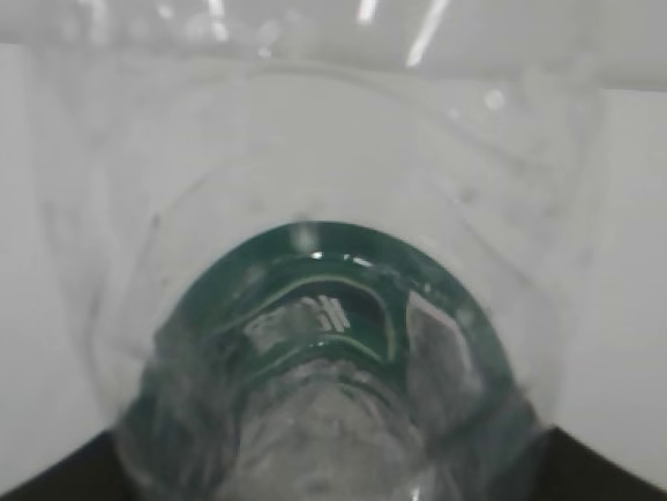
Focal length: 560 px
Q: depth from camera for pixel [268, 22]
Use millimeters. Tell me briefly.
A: Relative to the camera, pixel [268, 22] sits at a depth of 368 mm.
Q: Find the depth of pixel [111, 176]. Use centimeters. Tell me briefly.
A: The estimated depth of pixel [111, 176] from the camera is 27.9 cm.
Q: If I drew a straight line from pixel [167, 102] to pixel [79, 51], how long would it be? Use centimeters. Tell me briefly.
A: Taking depth into account, pixel [167, 102] and pixel [79, 51] are 9.3 cm apart.
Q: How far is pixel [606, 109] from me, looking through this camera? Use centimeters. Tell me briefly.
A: Pixel [606, 109] appears at a camera distance of 33.4 cm.
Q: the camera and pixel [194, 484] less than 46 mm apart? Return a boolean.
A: false
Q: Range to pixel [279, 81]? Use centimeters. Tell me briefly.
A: Pixel [279, 81] lies at roughly 36.3 cm from the camera.
